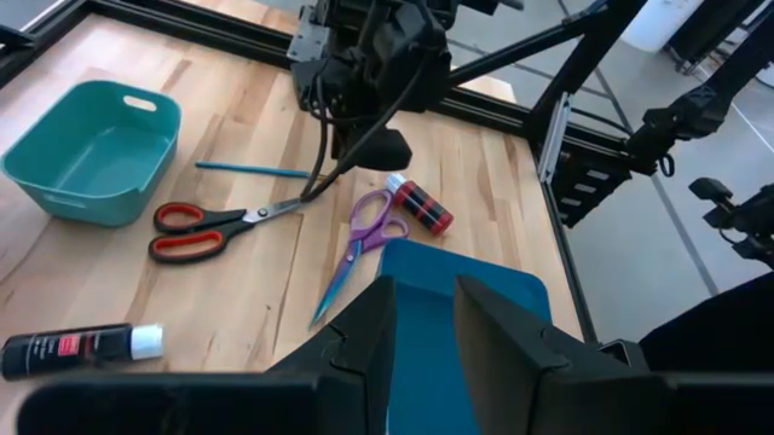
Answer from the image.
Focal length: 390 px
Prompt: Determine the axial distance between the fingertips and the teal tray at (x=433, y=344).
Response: 249 millimetres

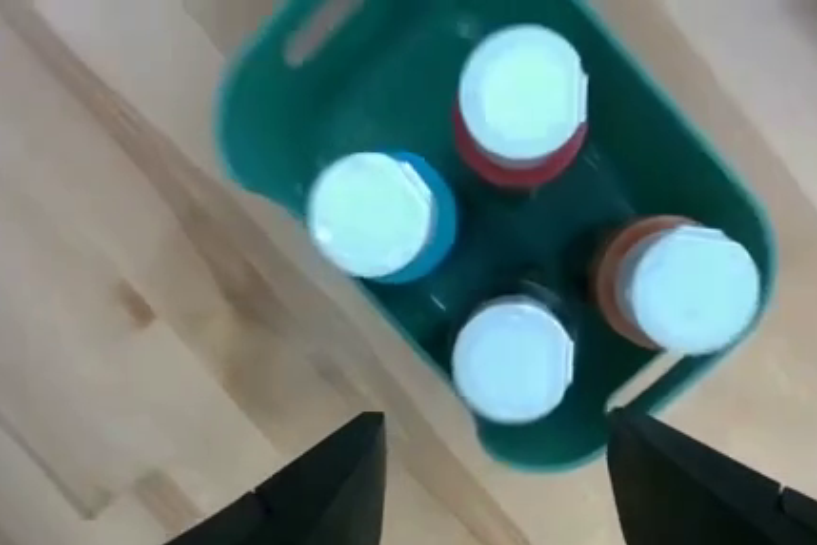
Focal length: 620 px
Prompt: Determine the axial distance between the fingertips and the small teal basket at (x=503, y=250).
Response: 134 millimetres

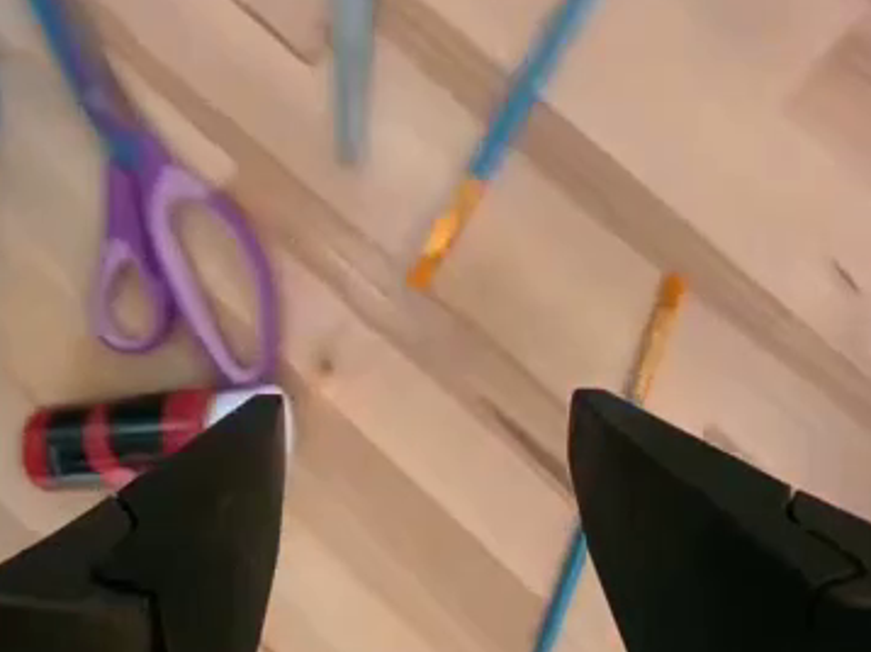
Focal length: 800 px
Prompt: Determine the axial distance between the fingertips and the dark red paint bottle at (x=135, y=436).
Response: 151 millimetres

